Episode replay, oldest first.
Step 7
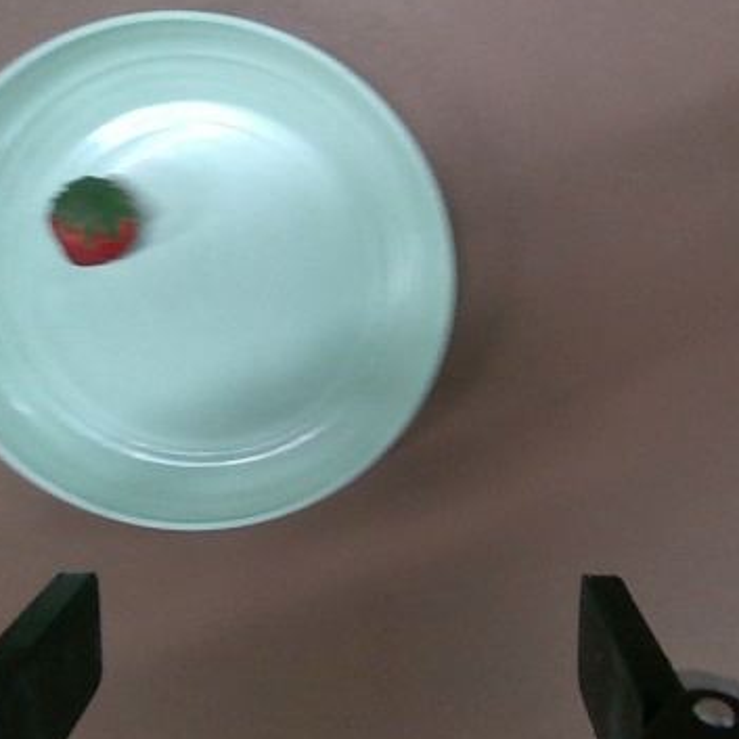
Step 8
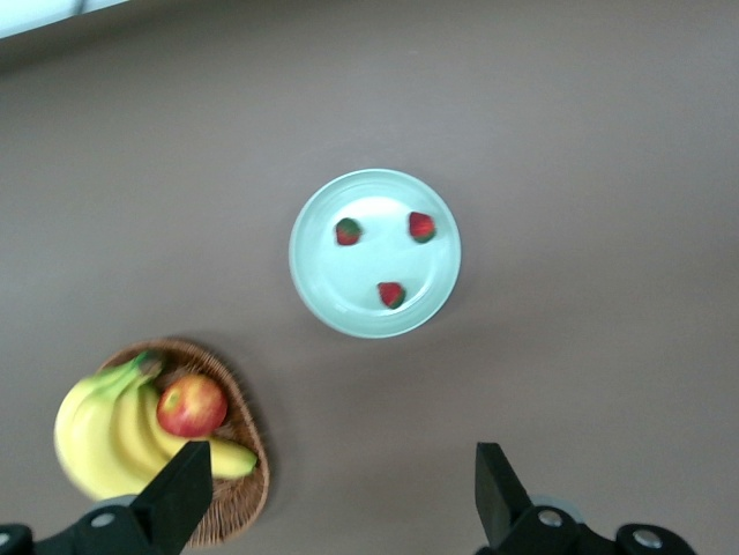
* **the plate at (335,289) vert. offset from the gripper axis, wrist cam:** up 2.0cm
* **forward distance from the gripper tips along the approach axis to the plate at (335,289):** 38.5cm
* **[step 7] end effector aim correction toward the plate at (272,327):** left 3.8cm and up 3.1cm
